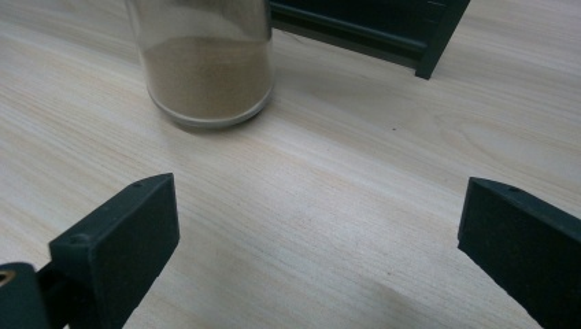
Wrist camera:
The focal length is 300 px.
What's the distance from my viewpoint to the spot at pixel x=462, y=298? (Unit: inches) 6.3 inches
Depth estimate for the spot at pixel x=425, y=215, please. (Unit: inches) 7.5 inches
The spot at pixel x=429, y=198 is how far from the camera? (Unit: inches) 7.9 inches
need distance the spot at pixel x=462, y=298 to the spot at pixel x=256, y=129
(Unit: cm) 17.0 centimeters
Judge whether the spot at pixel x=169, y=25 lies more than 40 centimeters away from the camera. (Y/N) N
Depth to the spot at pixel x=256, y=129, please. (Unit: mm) 231 millimeters
